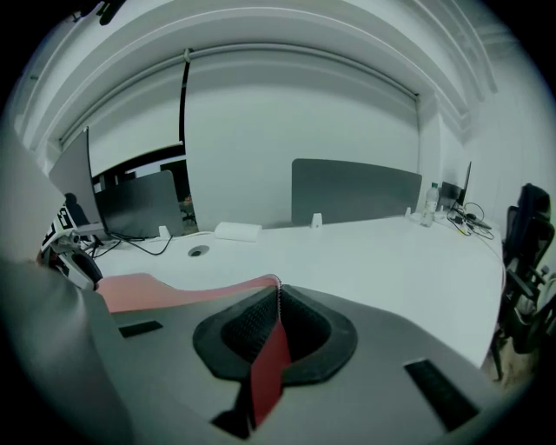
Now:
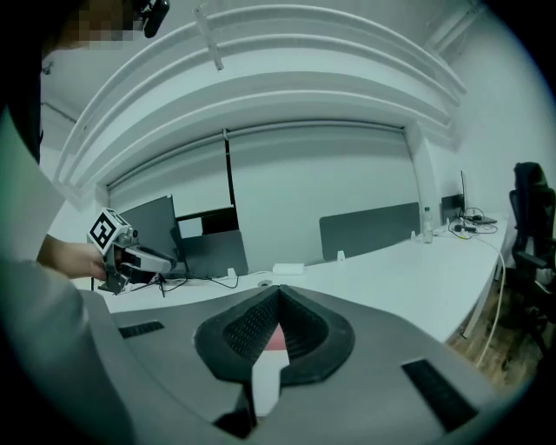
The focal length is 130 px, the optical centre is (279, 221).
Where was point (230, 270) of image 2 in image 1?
[162, 229]
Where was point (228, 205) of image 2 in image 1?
[175, 142]
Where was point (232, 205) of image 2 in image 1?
[180, 142]
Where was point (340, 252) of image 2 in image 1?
[317, 215]
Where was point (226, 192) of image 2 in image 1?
[175, 126]
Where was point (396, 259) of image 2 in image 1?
[390, 238]
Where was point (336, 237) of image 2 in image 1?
[312, 193]
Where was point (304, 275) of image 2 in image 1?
[261, 243]
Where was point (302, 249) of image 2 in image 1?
[268, 206]
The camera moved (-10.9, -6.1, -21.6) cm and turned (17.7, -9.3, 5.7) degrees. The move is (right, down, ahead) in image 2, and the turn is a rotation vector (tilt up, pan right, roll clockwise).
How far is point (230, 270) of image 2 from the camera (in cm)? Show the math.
Match in image 1: (162, 229)
Lens distortion: too large to triangulate
Estimated depth ≈ 66.1 cm
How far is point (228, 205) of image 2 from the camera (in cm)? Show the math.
Match in image 1: (175, 142)
Lens distortion: too large to triangulate
Estimated depth ≈ 94.5 cm
